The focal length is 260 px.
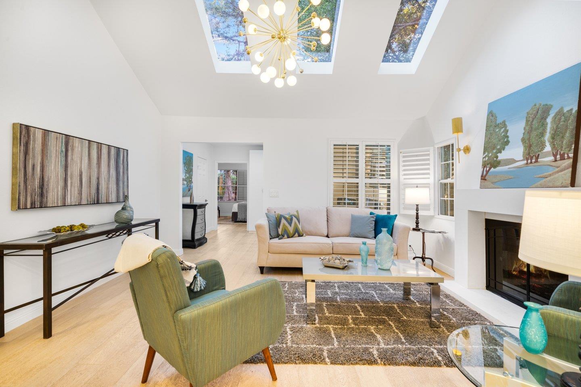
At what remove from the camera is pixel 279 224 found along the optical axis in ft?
12.9

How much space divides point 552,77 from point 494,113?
66 cm

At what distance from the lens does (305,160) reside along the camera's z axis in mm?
5012

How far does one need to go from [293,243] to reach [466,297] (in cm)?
209

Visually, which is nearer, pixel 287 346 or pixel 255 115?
pixel 287 346

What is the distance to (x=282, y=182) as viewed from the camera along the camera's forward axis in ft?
16.5

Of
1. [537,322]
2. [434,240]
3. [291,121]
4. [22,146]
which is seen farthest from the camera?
[291,121]

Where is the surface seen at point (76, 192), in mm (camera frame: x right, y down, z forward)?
(-2393, -16, 2936)

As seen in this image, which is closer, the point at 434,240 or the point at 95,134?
the point at 95,134

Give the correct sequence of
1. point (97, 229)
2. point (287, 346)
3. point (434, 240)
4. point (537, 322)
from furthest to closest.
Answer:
1. point (434, 240)
2. point (97, 229)
3. point (287, 346)
4. point (537, 322)

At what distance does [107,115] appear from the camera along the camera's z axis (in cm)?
350

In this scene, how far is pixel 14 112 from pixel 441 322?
423 cm

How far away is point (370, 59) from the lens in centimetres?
393

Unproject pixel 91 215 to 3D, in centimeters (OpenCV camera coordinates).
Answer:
(-244, 27, 323)

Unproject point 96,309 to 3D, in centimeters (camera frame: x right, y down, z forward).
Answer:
(-199, 119, 270)

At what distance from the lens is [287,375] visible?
170 cm

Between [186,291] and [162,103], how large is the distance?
14.1 ft

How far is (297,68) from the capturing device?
14.0 ft

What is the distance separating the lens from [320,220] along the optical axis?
4.27m

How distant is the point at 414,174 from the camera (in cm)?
470

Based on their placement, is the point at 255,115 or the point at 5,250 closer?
the point at 5,250

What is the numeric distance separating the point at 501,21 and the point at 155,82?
4765mm

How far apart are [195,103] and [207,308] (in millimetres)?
4214
